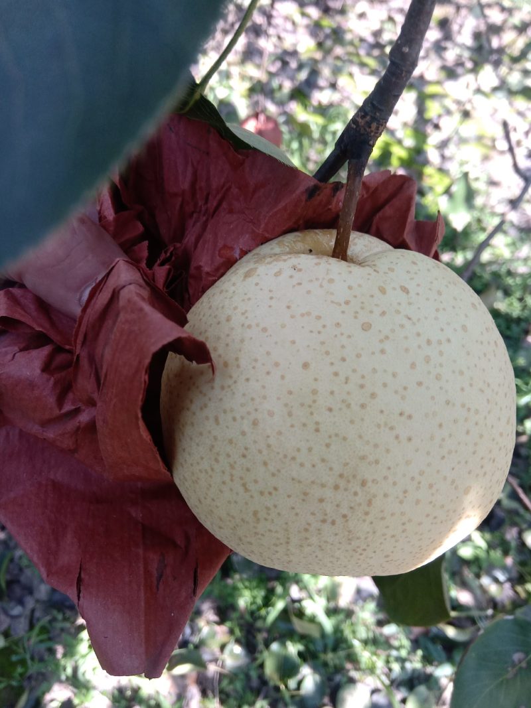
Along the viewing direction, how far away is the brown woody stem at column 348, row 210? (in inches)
9.7 inches
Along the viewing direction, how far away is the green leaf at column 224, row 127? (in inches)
9.9 inches
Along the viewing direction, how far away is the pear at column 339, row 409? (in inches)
9.0 inches
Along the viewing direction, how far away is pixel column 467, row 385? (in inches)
9.4 inches
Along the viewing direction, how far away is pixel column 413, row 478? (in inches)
9.2 inches
